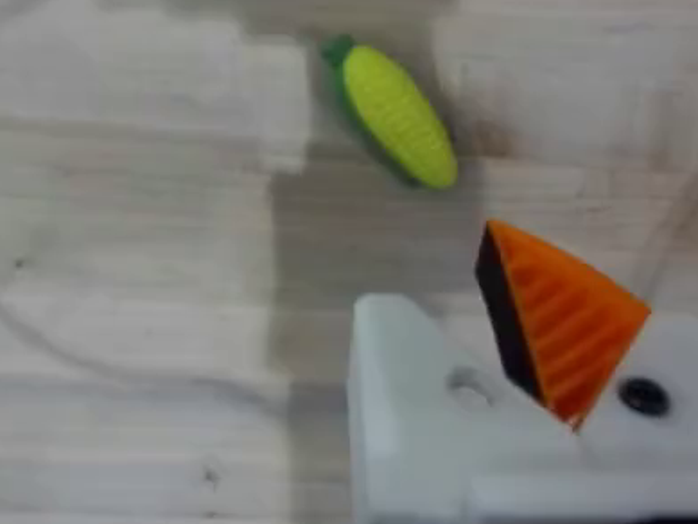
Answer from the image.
Prompt: How far does the camera sit from the spot at x=336, y=481?
Response: 37.5 cm

Prompt: What distance is there between the spot at x=95, y=228 and the spot at x=336, y=268?
Response: 12.6 cm

Prompt: Please report the distance between the lens and the spot at x=336, y=268.
Response: 35.2 cm

Prompt: The spot at x=85, y=289 is how far from the camera?
Response: 33.5 cm

